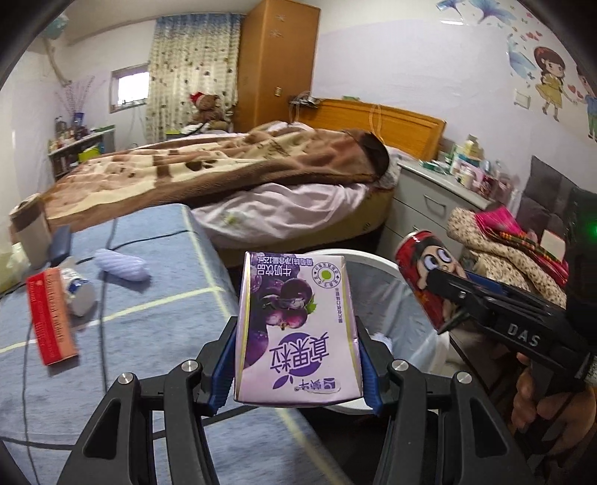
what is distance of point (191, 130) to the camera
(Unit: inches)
Looks like 74.9 inches.
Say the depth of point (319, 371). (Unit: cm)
Approximately 8.4 centimeters.
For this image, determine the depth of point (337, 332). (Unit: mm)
Roughly 93 millimeters from the viewpoint.
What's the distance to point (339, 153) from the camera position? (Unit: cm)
It's roughly 86.6 centimeters from the lens.
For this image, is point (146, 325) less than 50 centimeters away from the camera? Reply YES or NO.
YES
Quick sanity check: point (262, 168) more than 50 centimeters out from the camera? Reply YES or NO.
YES
